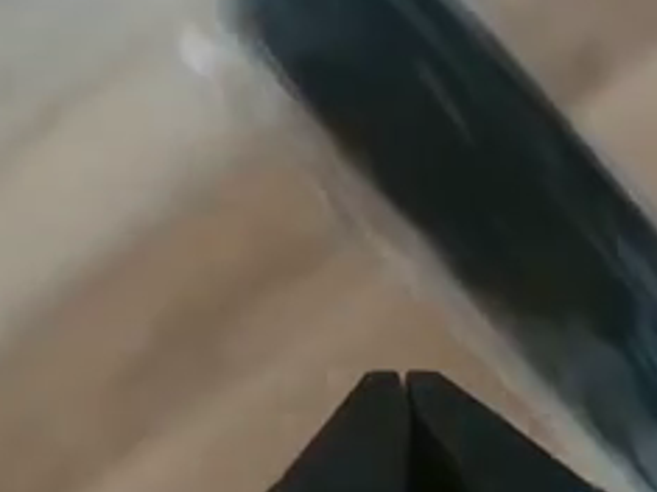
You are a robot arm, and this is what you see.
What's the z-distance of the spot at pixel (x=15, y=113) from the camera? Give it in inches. 5.5 inches
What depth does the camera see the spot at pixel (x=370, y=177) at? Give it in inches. 5.7 inches
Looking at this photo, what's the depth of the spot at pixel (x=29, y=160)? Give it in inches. 5.5 inches
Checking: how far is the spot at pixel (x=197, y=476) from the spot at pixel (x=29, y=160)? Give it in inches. 2.3 inches
